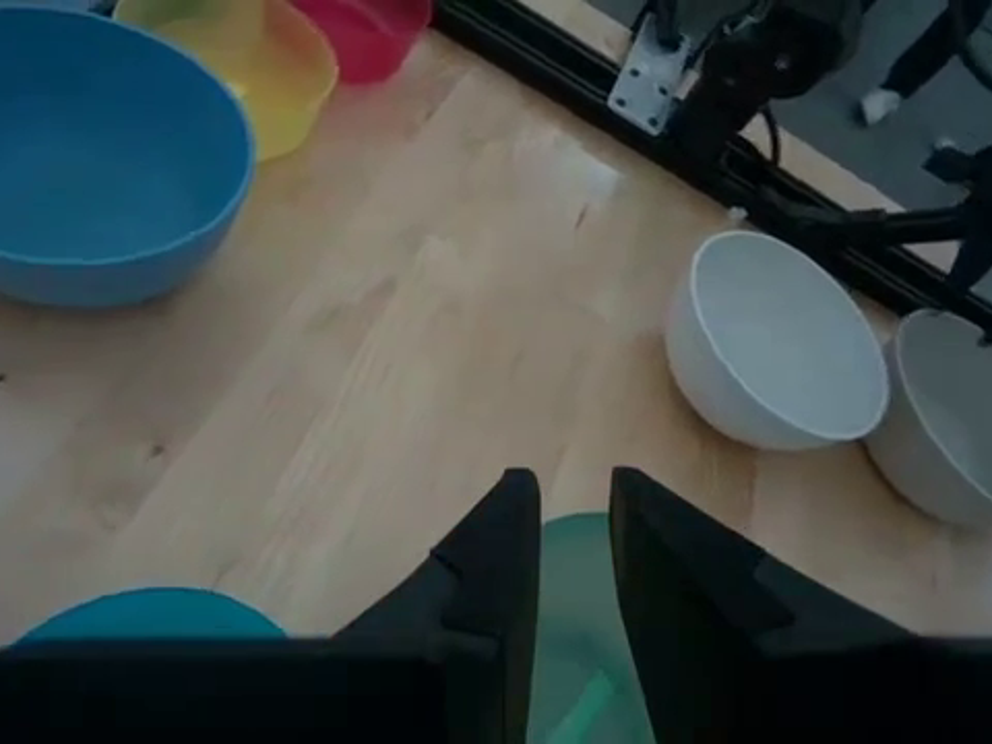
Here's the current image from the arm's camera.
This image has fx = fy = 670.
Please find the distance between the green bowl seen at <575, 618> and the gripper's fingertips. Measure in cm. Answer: 25.3 cm
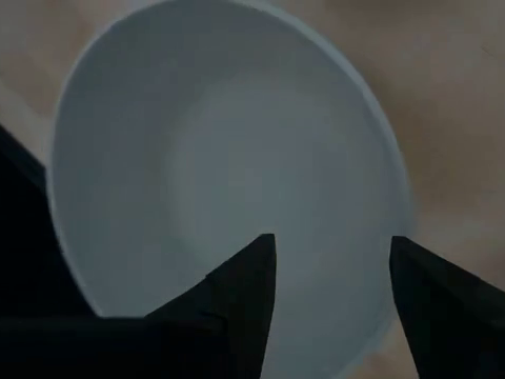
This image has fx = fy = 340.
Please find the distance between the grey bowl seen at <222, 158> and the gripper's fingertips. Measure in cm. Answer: 11.6 cm
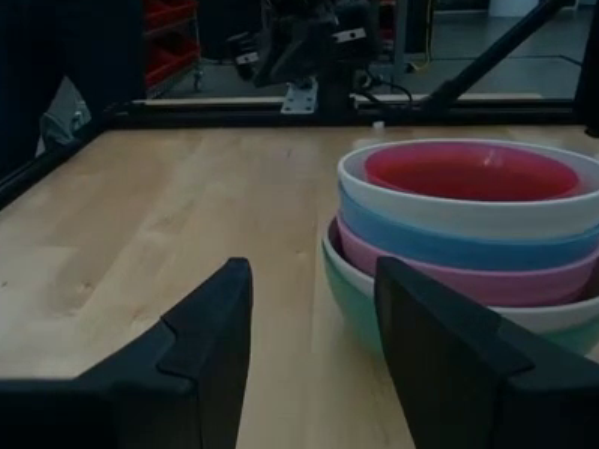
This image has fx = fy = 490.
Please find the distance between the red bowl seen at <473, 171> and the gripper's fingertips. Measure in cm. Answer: 25.5 cm
